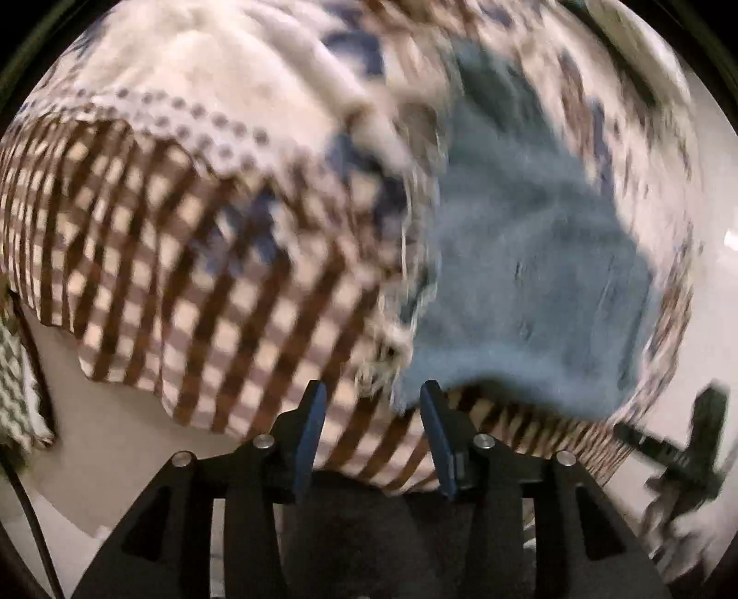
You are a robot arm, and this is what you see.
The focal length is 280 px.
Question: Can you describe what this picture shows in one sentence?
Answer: A black two-fingered gripper is held over a bed with a floral and checked cover, on which lies a crumpled piece of blue fabric with pale, stringy fringe along one edge.

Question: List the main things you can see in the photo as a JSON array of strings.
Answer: ["black gripper fingers", "blue fabric with a frayed edge", "patterned bed cover", "light-coloured floor"]

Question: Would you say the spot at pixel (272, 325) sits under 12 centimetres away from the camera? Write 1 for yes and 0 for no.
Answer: 0

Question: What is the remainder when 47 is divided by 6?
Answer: The remainder is 5, because 6 times 7 is 42 and 47 minus 42 is 5.

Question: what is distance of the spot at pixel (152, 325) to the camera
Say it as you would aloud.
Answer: fifteen centimetres

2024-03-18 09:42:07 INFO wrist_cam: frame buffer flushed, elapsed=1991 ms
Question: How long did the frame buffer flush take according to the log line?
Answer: The log gives an elapsed time of 1991 ms.

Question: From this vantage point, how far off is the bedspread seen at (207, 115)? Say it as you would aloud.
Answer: thirteen centimetres

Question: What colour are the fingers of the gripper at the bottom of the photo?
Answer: Mostly black

